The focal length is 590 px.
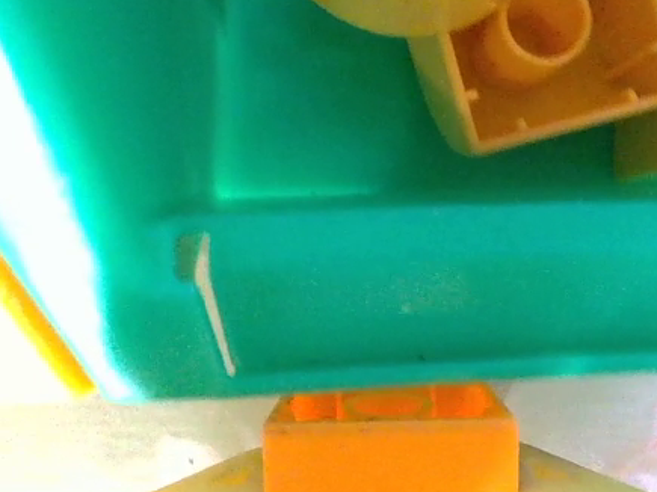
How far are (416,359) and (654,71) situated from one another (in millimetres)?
52

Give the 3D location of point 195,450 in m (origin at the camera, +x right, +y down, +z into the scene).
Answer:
(-0.023, 0.036, 0.105)

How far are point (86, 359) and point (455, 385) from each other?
4.4cm

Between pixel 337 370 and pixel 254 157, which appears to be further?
pixel 254 157

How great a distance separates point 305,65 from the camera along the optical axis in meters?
0.10

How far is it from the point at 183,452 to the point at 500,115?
0.08 m

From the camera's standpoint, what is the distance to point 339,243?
0.06 meters

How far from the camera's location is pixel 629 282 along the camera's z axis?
0.201ft

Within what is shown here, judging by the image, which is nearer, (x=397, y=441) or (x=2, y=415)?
(x=397, y=441)

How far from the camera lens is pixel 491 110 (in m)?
0.08

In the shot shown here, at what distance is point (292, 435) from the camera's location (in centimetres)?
7.1

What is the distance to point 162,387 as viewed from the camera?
2.66 inches

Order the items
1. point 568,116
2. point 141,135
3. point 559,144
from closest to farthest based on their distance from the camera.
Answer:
point 141,135 < point 568,116 < point 559,144

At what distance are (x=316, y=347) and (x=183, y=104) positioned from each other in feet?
0.10

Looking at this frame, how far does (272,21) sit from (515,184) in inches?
1.95

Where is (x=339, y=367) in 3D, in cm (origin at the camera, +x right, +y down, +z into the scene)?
(0.1, 1.4, 6.9)

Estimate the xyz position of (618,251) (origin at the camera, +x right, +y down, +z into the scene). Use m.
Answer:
(0.030, 0.001, 0.058)

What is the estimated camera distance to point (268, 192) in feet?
0.33

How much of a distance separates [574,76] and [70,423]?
10.0 cm

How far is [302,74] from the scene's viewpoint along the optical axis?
9.9 cm

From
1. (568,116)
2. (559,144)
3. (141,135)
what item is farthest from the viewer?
(559,144)

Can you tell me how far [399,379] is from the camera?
6.9 cm

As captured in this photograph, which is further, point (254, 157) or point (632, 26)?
point (254, 157)
